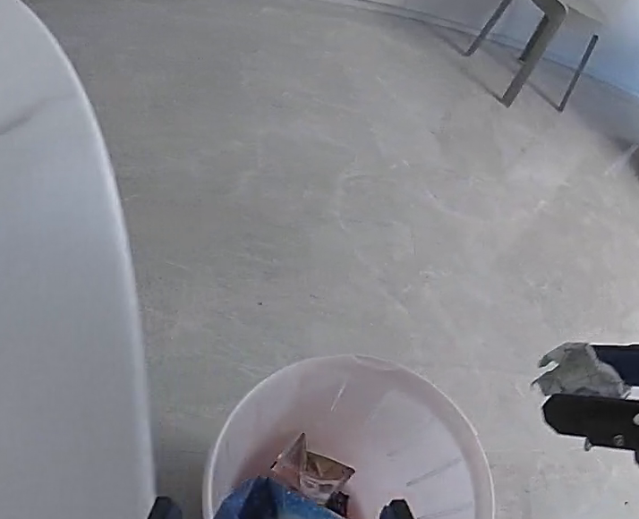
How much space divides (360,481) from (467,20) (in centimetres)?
191.5

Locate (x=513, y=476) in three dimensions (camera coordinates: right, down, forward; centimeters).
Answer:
(40.8, 42.6, 102.2)

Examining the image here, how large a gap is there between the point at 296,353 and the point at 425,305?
32.5cm

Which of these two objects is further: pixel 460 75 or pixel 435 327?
pixel 460 75

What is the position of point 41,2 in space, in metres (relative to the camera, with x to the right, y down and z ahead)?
(-0.920, -0.961, 1.615)

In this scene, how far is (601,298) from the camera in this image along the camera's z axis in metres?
1.392

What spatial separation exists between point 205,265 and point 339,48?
0.984 metres

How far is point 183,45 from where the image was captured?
157.3 centimetres

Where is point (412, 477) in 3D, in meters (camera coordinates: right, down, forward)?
(0.101, 0.225, 0.542)

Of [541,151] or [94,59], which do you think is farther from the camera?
[541,151]

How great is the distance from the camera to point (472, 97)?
1763mm

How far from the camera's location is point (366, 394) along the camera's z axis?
515 millimetres

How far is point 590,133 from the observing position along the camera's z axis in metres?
1.890

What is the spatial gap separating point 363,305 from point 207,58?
0.903 metres

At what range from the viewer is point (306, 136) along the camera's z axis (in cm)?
143.2

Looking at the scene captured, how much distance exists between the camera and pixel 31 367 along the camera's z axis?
197mm

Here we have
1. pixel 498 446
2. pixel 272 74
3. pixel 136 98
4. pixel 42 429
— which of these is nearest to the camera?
pixel 42 429

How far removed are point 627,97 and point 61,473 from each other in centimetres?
272.4

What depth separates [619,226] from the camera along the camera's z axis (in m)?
1.612

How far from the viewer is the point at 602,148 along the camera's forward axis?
185.8 cm

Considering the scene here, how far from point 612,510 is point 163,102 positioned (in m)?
1.496

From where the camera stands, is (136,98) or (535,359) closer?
(535,359)

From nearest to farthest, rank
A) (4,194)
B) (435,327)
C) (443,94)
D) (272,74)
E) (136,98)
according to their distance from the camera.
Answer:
(4,194) → (435,327) → (136,98) → (272,74) → (443,94)
